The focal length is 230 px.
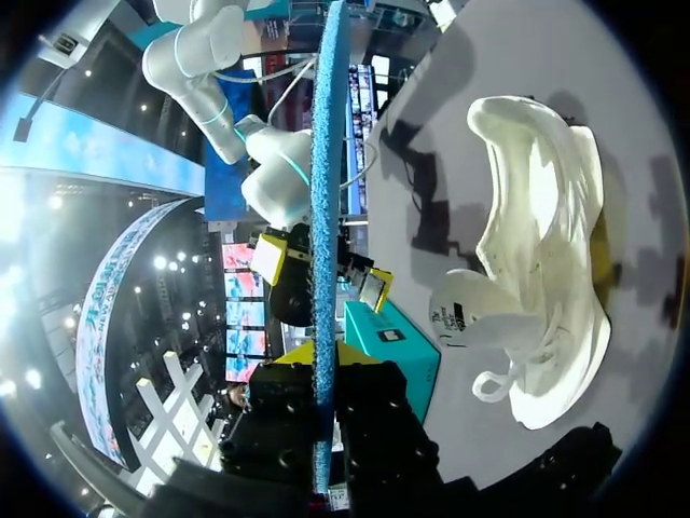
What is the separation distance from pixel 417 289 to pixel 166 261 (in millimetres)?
5482

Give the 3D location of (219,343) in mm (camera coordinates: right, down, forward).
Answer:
(-3639, 2626, 6021)

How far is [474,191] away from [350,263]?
22.2 cm

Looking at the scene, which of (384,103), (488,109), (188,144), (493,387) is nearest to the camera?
(488,109)

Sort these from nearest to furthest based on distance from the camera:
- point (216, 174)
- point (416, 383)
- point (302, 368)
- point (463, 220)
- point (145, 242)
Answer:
point (302, 368)
point (463, 220)
point (416, 383)
point (216, 174)
point (145, 242)

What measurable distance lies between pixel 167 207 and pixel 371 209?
16.148 ft

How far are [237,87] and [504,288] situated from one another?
9.579 feet

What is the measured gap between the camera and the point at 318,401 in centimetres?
6.9

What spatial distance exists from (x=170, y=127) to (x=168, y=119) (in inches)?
9.57

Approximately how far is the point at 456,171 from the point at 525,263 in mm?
230

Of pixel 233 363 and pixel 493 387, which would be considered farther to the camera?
pixel 233 363

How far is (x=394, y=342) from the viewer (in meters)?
0.449

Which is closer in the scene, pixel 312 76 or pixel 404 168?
pixel 404 168

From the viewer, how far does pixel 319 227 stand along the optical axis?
6.0 centimetres

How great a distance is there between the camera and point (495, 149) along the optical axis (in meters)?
0.135

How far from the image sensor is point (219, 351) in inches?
237.21

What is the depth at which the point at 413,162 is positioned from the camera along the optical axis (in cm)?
47.9

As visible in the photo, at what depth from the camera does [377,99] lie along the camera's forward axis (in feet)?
6.789

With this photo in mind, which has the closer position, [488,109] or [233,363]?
[488,109]

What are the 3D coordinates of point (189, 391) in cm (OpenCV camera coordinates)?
(-347.3, 310.8, 383.5)

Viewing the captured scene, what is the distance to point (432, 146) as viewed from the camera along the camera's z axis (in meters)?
0.380

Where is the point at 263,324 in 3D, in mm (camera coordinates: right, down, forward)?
(-2151, 1915, 6224)

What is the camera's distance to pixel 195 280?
5309mm
